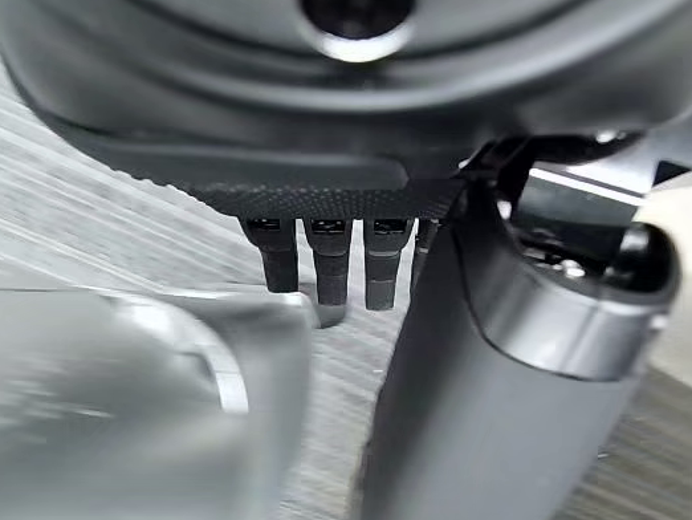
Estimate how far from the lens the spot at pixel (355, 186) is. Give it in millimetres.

74 mm.

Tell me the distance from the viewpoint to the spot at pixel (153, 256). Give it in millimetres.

580 mm.

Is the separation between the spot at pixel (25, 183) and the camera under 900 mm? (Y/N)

Y.

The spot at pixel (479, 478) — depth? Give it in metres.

0.071 m.

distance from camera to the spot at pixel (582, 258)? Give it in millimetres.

61 mm.

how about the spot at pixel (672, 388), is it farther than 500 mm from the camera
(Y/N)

Y.

